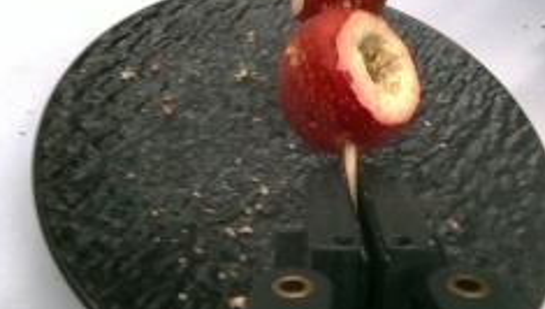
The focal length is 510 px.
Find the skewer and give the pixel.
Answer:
(349, 170)

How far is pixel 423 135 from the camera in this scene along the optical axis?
0.229 m

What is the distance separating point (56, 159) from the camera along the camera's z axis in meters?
0.185

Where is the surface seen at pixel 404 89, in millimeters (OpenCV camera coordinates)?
(26, -12, 96)

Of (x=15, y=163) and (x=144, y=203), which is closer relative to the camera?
(x=144, y=203)

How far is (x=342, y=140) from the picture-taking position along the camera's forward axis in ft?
0.319

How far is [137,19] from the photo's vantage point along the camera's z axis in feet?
0.778

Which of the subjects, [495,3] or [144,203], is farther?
[495,3]

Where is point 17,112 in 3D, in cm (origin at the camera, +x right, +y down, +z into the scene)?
(-10.9, -1.8, 22.3)

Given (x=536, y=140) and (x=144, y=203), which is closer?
(x=144, y=203)

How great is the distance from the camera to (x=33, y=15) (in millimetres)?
263

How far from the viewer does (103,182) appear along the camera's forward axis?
18.6 cm

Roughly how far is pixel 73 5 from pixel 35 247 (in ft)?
0.463

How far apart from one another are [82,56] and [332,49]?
0.507 feet

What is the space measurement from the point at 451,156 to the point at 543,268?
63mm

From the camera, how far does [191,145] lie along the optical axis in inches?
8.25

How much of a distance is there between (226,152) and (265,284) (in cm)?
14.2

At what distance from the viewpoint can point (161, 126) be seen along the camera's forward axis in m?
0.212
